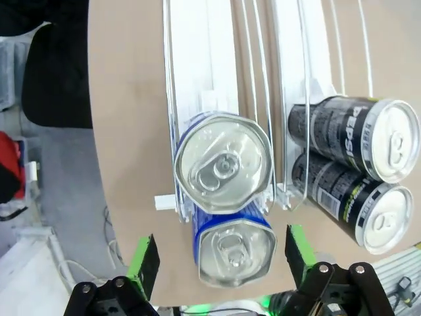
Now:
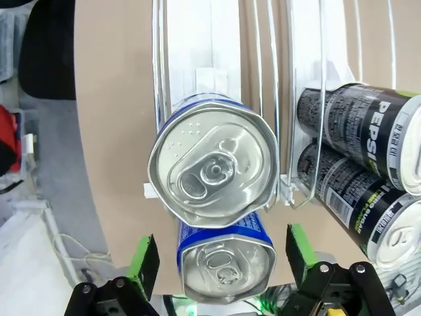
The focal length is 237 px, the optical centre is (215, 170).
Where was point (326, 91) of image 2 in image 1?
[310, 105]
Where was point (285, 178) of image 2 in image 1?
[281, 186]
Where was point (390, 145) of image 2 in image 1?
[362, 142]
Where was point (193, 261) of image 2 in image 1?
[208, 244]
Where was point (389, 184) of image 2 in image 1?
[369, 177]
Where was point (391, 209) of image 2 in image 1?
[371, 197]
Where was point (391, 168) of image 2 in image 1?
[365, 161]
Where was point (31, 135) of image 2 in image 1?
[34, 162]
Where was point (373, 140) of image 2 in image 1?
[350, 140]
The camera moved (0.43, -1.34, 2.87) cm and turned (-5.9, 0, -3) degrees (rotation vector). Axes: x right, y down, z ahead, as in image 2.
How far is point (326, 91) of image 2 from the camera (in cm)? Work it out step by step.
In image 1: (310, 105)
Lens distortion: too large to triangulate
Estimated depth ≈ 17.0 cm
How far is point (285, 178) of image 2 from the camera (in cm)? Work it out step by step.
In image 1: (281, 186)
Lens distortion: small
Corrected for the turn = (281, 186) rotated by (5.9, 0, 3) degrees = (281, 165)
Parallax in y = 165 − 178 = -13 px
Pixels from centre = 165 − 170 = -5 px
Depth = (focal length × move down − pixels from centre × move ahead) ÷ parallax = (237 × (-1.34) − (-5) × 2.87) ÷ (-13) = (-317.58 − (-14.35)) ÷ (-13) = -303.23 ÷ (-13) = 23.3 cm
